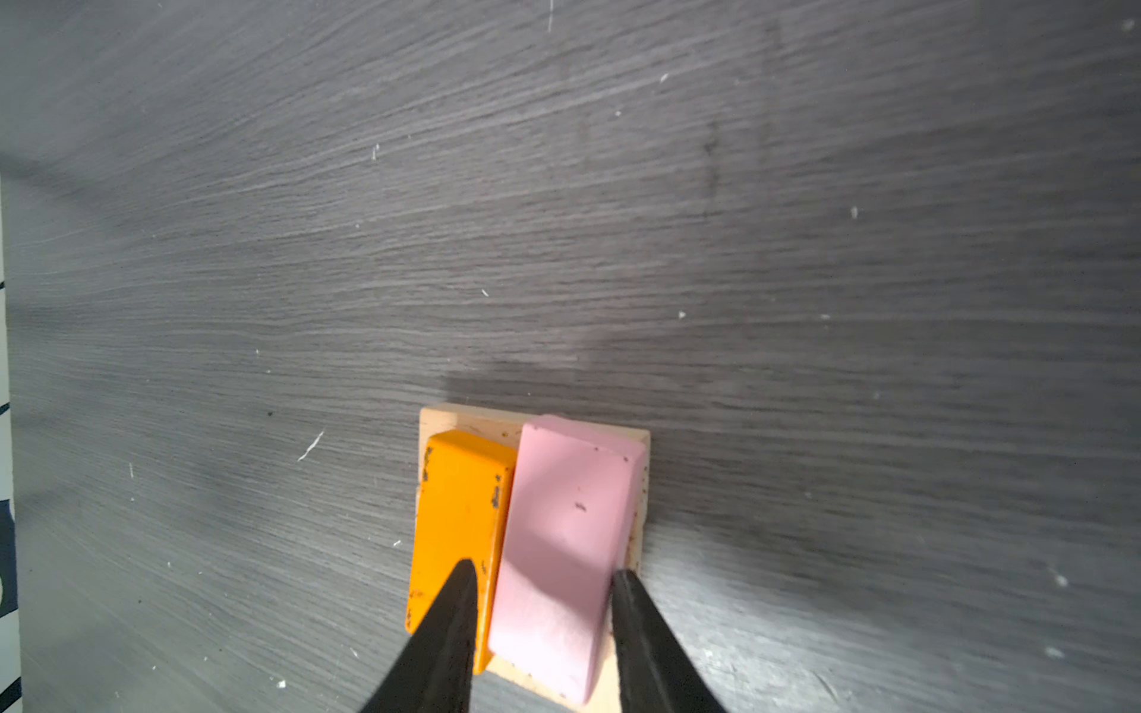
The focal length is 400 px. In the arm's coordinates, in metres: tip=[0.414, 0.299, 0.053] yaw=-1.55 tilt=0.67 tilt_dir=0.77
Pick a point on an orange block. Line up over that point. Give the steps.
Orange block: at (460, 513)
Where the gripper would land: (549, 580)
Error right in the image ≈ -0.029 m
Error up in the image ≈ 0.011 m
Image right, in the arm's axes = (cos(yaw), sin(yaw)) = (cos(-1.55), sin(-1.55)) = (0.021, -1.000)
Image up, in the arm's axes = (-sin(yaw), cos(yaw)) = (1.000, 0.021)
Move = error right × image right + error up × image up = -0.029 × (0.021, -1.000) + 0.011 × (1.000, 0.021) = (0.010, 0.029) m
Target = tip + move = (0.414, 0.299) + (0.010, 0.029) = (0.424, 0.328) m
Length of the move = √(0.010² + 0.029²) = 0.031 m
Already lined up (within 0.02 m)? 0.031 ≥ 0.02, so no
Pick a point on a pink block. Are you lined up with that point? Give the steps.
Pink block: at (569, 524)
Where the gripper would land: (549, 580)
Error right in the image ≈ 0.004 m
Error up in the image ≈ 0.014 m
Image right, in the arm's axes = (cos(yaw), sin(yaw)) = (cos(-1.55), sin(-1.55)) = (0.021, -1.000)
Image up, in the arm's axes = (-sin(yaw), cos(yaw)) = (1.000, 0.021)
Move = error right × image right + error up × image up = 0.004 × (0.021, -1.000) + 0.014 × (1.000, 0.021) = (0.014, -0.004) m
Target = tip + move = (0.414, 0.299) + (0.014, -0.004) = (0.428, 0.295) m
Length of the move = √(0.014² + (-0.004)²) = 0.015 m
Lined up (within 0.02 m)? 0.015 < 0.02, so yes
